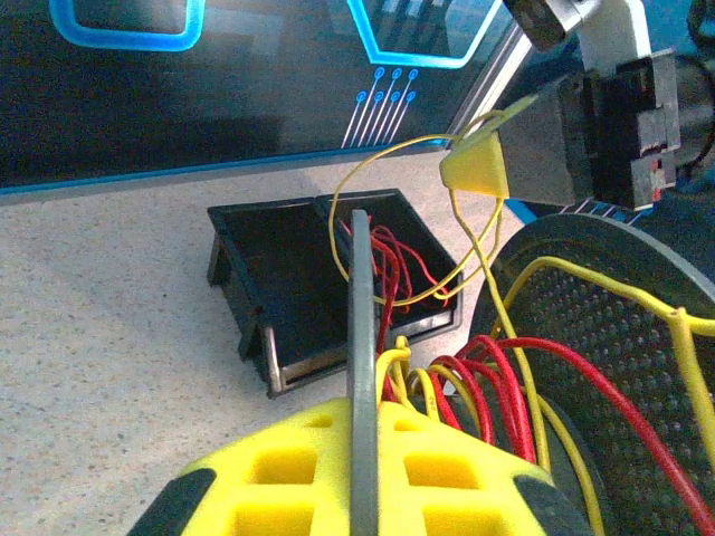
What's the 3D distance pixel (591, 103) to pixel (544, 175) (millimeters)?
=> Approximately 41 mm
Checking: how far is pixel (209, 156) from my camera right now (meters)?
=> Approximately 0.580 m
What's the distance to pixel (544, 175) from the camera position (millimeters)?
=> Approximately 221 mm
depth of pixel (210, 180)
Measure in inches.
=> Approximately 21.7 in
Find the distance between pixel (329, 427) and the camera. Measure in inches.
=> Approximately 3.1 in
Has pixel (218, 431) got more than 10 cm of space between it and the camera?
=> Yes
